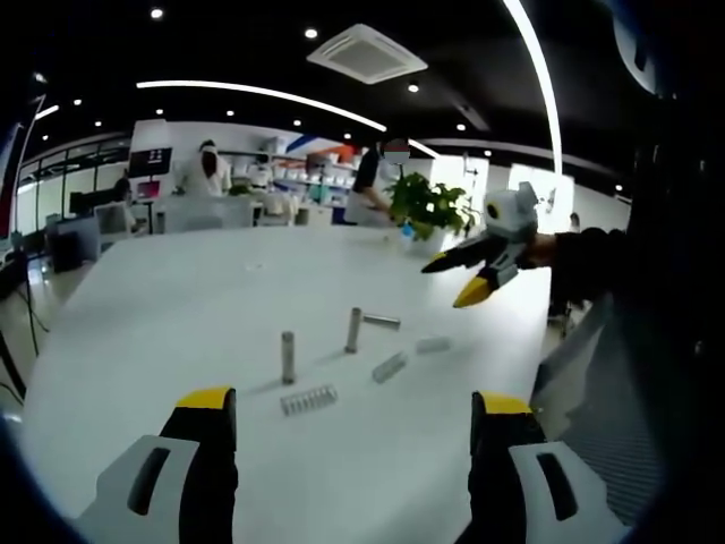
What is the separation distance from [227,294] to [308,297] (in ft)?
0.506

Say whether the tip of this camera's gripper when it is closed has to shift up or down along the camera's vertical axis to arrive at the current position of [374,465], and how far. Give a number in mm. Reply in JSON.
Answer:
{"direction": "down", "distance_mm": 86}

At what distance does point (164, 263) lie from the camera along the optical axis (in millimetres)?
476

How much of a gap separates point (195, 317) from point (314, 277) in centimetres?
29.1

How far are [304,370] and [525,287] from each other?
0.849 m

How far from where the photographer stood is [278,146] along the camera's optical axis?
4.316m

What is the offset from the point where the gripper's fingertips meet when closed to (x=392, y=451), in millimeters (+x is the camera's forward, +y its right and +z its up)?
(48, 24, -84)

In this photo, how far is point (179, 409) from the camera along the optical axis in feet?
0.212

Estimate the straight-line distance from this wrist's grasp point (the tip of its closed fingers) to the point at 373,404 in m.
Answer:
0.119

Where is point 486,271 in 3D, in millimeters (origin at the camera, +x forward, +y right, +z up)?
(271, 158, 13)

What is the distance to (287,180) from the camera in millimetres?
4347

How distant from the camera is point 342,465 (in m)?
0.147

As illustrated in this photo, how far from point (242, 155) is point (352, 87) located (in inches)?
99.07

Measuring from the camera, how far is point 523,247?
0.893 ft

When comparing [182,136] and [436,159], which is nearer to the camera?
[182,136]

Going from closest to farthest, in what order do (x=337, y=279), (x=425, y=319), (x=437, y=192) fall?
1. (x=425, y=319)
2. (x=337, y=279)
3. (x=437, y=192)

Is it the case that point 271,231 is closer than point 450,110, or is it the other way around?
point 271,231

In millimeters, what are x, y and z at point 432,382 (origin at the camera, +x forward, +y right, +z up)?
(255, 84, -118)

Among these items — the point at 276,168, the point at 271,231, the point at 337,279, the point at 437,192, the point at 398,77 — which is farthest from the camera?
the point at 276,168

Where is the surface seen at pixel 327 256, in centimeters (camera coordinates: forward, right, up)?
(73.5, -9.9, 7.7)

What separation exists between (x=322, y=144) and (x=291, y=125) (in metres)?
0.895

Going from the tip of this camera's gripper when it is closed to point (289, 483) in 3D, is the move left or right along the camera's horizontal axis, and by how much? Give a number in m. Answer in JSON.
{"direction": "left", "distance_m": 0.054}

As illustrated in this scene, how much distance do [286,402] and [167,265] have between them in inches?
20.57

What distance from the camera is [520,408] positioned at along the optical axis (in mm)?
77

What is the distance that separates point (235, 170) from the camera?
12.809 ft

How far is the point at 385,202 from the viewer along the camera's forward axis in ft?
4.920

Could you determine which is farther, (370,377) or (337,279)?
(337,279)
